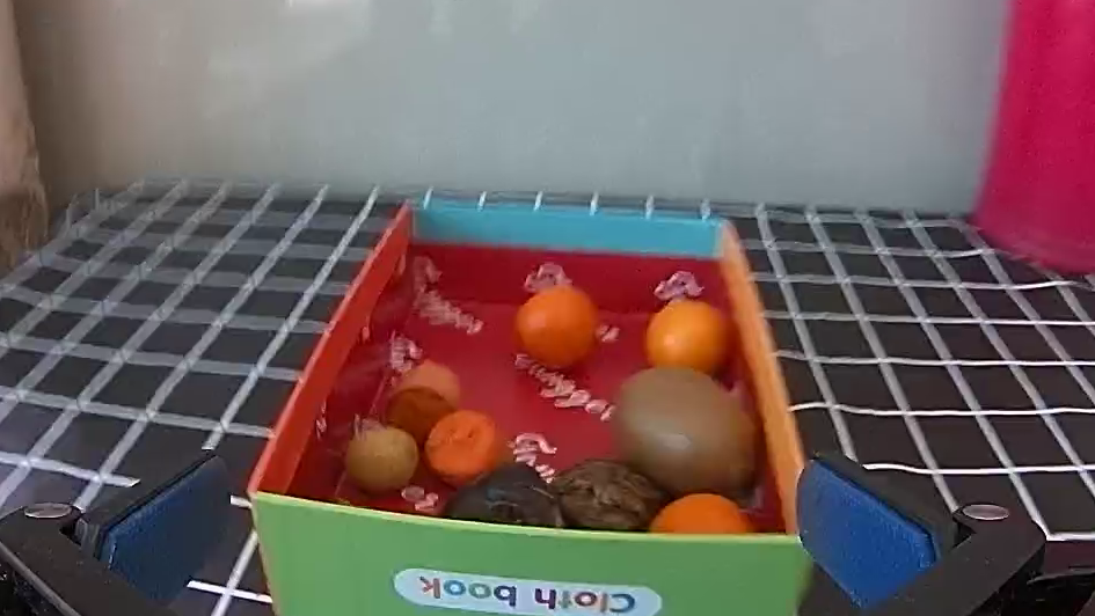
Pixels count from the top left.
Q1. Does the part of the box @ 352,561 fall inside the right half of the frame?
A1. no

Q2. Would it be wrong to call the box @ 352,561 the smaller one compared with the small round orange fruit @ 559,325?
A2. yes

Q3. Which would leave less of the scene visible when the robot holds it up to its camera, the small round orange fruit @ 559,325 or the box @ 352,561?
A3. the box

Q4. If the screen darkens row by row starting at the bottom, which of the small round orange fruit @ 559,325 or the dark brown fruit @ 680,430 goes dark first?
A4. the dark brown fruit

